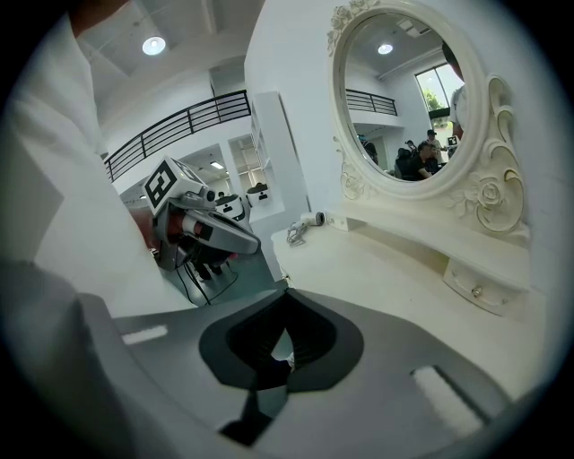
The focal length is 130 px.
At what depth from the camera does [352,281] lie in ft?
1.04

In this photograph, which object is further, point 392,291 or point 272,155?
point 272,155

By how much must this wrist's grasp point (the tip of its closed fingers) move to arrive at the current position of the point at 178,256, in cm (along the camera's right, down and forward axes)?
(-14.8, -1.1, 5.6)

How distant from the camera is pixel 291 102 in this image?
0.86 m

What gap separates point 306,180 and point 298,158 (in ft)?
0.78

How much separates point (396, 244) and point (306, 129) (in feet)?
3.06

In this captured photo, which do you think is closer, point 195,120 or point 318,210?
point 318,210

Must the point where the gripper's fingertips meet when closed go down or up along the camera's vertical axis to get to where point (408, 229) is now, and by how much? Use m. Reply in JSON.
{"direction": "up", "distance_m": 0.047}

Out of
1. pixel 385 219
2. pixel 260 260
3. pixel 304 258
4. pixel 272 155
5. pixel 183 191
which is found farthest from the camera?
pixel 260 260

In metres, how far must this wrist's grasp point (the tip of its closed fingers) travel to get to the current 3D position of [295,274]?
0.33

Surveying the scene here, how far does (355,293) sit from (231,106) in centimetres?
455.1

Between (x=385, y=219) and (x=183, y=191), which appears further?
(x=385, y=219)

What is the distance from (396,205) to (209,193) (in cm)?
53.4

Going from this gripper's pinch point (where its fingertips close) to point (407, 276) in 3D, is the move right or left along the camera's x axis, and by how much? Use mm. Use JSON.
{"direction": "right", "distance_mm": 303}

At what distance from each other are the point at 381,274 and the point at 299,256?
0.28 meters

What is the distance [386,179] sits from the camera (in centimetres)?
39.8

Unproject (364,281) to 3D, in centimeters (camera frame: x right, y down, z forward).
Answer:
(19.9, 13.6, 30.4)

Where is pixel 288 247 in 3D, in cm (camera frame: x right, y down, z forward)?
(0.8, 8.8, 58.8)

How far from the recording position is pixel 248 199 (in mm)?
2736

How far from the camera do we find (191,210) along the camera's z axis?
15.3 centimetres

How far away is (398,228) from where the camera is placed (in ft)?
1.02

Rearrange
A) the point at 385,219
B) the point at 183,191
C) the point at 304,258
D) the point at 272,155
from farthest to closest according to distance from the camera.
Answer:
the point at 272,155, the point at 304,258, the point at 385,219, the point at 183,191

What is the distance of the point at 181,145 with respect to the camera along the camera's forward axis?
2.78 meters

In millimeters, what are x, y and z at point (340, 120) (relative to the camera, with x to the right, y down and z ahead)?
(228, -455, 462)

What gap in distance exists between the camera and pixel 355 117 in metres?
0.44

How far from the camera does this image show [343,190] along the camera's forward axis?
643 millimetres

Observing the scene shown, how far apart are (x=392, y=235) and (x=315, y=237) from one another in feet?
1.04
